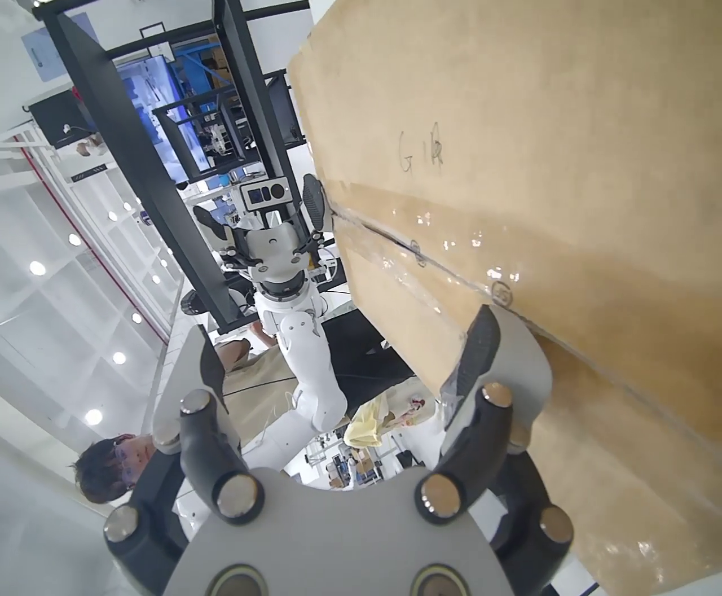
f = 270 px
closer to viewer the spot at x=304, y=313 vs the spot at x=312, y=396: spot at x=304, y=313
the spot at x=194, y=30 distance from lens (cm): 66.1
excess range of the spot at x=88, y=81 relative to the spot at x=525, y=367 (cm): 39.6
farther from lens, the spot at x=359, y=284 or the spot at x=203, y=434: spot at x=359, y=284
